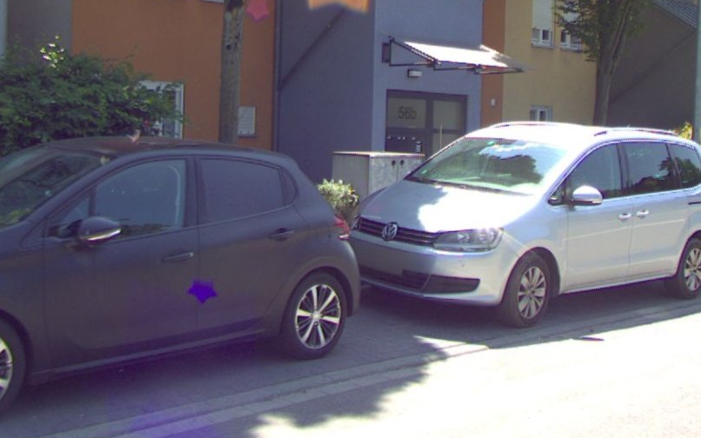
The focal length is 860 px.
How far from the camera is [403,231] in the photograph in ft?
25.2

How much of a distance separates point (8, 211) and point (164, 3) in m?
10.4

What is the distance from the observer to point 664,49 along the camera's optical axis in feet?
74.8

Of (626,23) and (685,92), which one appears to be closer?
(626,23)

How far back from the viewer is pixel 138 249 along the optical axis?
4952mm

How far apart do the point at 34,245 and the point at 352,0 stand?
36.1 ft

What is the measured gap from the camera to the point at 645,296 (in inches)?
375

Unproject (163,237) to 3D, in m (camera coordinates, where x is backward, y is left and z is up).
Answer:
(-5.10, 1.13, -0.11)

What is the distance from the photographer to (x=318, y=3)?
15252mm

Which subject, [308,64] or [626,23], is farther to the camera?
[626,23]

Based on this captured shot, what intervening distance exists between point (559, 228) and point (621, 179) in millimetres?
1378

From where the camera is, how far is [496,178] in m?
8.44

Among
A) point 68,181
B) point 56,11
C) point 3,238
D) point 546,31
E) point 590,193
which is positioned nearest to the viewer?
point 3,238

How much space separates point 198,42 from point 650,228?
8625 mm

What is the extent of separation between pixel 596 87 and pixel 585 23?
5.08m

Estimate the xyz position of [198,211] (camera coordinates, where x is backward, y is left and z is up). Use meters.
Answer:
(-5.35, 0.95, 0.04)

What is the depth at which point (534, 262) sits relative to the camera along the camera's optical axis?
25.2ft

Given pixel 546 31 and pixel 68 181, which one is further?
pixel 546 31

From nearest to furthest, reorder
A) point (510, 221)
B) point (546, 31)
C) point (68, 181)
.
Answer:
point (68, 181) → point (510, 221) → point (546, 31)

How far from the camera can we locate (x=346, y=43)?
14818 mm

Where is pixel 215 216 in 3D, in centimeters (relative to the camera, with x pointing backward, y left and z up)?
(-546, 86, 1)

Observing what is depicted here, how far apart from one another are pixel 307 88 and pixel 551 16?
924 centimetres

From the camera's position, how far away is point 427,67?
15.3 metres
